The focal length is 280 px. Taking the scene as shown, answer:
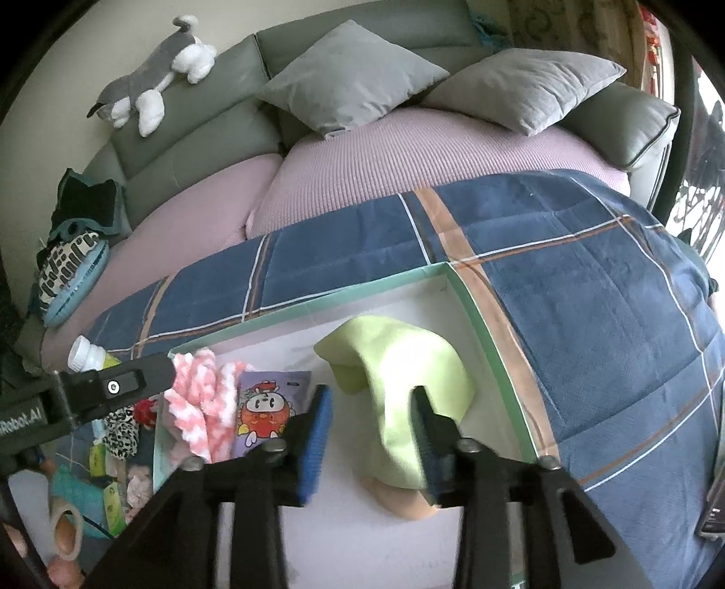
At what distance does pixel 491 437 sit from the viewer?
0.157m

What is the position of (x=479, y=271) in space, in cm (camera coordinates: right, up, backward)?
(10.1, 4.4, -23.5)

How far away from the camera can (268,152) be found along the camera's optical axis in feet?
2.538

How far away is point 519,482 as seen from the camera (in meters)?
0.064

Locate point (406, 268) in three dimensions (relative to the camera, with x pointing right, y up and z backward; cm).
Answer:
(3.7, 4.8, -26.1)

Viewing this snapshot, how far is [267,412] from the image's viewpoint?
0.190m

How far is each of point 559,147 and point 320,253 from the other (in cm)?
48.8

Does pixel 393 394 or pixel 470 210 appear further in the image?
pixel 470 210

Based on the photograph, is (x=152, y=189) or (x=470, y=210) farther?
(x=152, y=189)

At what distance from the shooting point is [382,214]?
329mm

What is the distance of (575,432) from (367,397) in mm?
154

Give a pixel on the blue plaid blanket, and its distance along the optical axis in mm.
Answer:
(567, 281), 200 mm

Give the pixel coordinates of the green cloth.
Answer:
[408,385]

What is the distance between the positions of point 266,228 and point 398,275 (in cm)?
30.0

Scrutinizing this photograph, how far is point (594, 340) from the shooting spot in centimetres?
16.4

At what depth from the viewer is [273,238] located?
361 mm

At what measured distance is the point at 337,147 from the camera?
505 mm

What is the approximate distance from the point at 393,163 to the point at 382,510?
460 millimetres

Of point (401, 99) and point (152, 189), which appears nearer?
point (401, 99)
